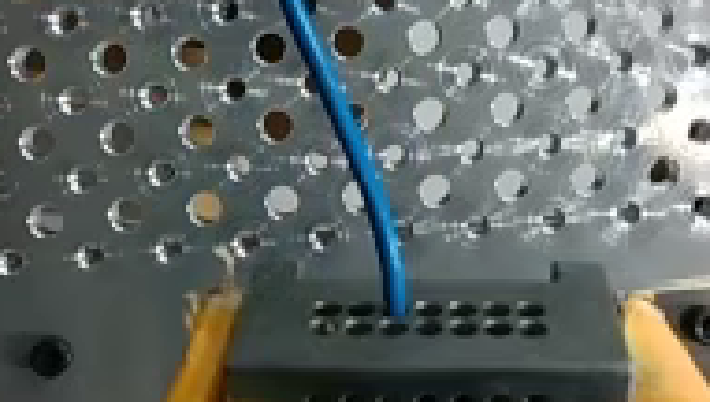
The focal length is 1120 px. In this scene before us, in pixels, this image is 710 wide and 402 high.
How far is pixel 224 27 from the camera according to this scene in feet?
0.932

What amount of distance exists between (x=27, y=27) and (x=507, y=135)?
0.124 meters

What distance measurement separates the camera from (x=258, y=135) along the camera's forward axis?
0.944 ft

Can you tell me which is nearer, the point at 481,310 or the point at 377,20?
the point at 481,310

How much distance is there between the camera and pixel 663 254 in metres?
0.292

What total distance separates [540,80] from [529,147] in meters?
0.018

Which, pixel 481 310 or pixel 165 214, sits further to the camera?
pixel 165 214

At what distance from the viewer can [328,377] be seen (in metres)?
0.111

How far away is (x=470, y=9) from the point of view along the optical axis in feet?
0.930

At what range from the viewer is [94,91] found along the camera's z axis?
0.938 ft

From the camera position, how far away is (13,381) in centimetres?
29.5

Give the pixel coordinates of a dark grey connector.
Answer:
(436, 336)

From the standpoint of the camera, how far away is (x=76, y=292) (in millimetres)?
292

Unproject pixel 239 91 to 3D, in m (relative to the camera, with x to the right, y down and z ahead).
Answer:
(-0.030, -0.028, 0.290)

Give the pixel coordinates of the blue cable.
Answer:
(306,50)

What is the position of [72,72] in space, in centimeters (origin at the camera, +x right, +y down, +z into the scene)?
(-7.1, -3.2, 28.5)

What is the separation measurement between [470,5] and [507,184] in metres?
0.047

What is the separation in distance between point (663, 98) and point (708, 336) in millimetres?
63
